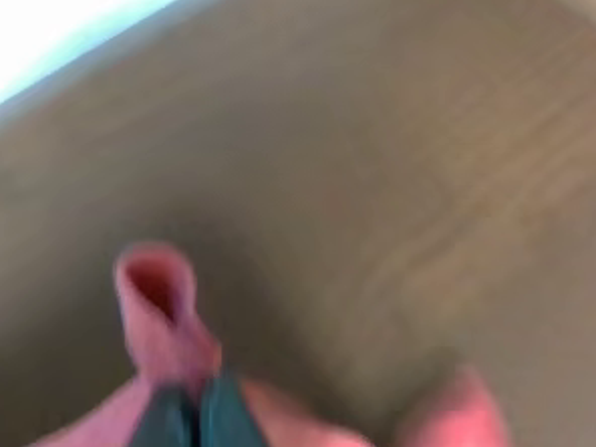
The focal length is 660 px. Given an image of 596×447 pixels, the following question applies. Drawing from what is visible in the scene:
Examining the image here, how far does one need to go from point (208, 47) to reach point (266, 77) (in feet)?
0.208

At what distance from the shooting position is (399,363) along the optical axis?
1.424 ft

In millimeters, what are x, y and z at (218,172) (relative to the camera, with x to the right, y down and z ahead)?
(-63, -40, 502)

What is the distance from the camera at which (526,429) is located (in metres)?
0.416

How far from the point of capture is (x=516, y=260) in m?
0.464

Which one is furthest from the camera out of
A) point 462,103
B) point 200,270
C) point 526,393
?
point 462,103

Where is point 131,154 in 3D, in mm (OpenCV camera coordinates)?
(-134, -56, 512)

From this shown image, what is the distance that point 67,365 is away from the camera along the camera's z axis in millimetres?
436

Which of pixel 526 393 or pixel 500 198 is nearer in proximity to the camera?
pixel 526 393

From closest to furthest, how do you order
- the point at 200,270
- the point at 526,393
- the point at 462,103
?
the point at 526,393
the point at 200,270
the point at 462,103

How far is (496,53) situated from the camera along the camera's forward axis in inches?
21.35

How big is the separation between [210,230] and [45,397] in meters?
0.163

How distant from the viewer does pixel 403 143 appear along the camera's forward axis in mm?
508

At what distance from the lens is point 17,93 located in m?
0.517

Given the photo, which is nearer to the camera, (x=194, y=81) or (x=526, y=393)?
(x=526, y=393)

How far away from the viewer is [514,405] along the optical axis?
0.423 m

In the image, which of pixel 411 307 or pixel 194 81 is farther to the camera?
pixel 194 81

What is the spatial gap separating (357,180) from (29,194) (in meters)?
0.257

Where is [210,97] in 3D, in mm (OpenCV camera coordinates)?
(-73, -104, 534)

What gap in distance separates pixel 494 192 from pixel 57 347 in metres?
0.326

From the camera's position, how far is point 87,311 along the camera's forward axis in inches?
17.86

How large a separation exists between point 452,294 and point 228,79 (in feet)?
0.808

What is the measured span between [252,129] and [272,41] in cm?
9.3
